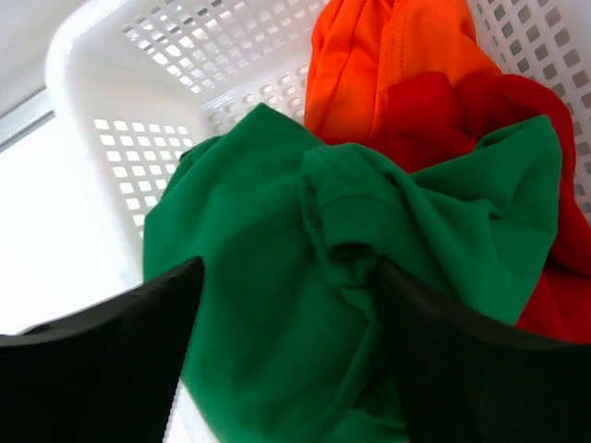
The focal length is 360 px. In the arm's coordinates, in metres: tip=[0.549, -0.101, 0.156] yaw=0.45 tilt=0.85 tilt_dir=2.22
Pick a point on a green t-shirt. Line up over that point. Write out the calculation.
Green t-shirt: pixel (259, 221)
Going straight down, the gripper lands at: (293, 262)
Error right in the picture: about -0.015 m
Error up in the picture: about 0.017 m
Picture right, in the arm's axes = (cos(yaw), sin(yaw)) = (cos(0.45), sin(0.45)) = (0.900, 0.435)
Picture up, in the arm's axes = (-sin(yaw), cos(yaw)) = (-0.435, 0.900)
Move = error right * picture right + error up * picture up = -0.015 * (0.900, 0.435) + 0.017 * (-0.435, 0.900) = (-0.021, 0.009) m
Target = tip + move = (0.549, -0.101) + (-0.021, 0.009) = (0.528, -0.092) m
Distance to move = sqrt((-0.021)^2 + 0.009^2) = 0.023 m
Already lined up (within 0.02 m)? 0.023 >= 0.02, so no
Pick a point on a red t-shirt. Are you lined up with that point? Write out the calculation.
Red t-shirt: pixel (499, 101)
Going straight down, the gripper lands at: (293, 262)
Error right in the picture: about 0.097 m
Error up in the picture: about 0.082 m
Picture right, in the arm's axes = (cos(yaw), sin(yaw)) = (cos(0.45), sin(0.45)) = (0.900, 0.435)
Picture up, in the arm's axes = (-sin(yaw), cos(yaw)) = (-0.435, 0.900)
Move = error right * picture right + error up * picture up = 0.097 * (0.900, 0.435) + 0.082 * (-0.435, 0.900) = (0.052, 0.116) m
Target = tip + move = (0.549, -0.101) + (0.052, 0.116) = (0.601, 0.015) m
Distance to move = sqrt(0.052^2 + 0.116^2) = 0.127 m
Lined up (within 0.02 m)? 0.127 >= 0.02, so no
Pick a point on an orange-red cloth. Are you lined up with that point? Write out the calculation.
Orange-red cloth: pixel (379, 46)
Going straight down, the gripper lands at: (293, 262)
Error right in the picture: about 0.033 m
Error up in the picture: about 0.122 m
Picture right, in the arm's axes = (cos(yaw), sin(yaw)) = (cos(0.45), sin(0.45)) = (0.900, 0.435)
Picture up, in the arm's axes = (-sin(yaw), cos(yaw)) = (-0.435, 0.900)
Move = error right * picture right + error up * picture up = 0.033 * (0.900, 0.435) + 0.122 * (-0.435, 0.900) = (-0.023, 0.124) m
Target = tip + move = (0.549, -0.101) + (-0.023, 0.124) = (0.526, 0.023) m
Distance to move = sqrt((-0.023)^2 + 0.124^2) = 0.126 m
Lined up (within 0.02 m)? 0.126 >= 0.02, so no
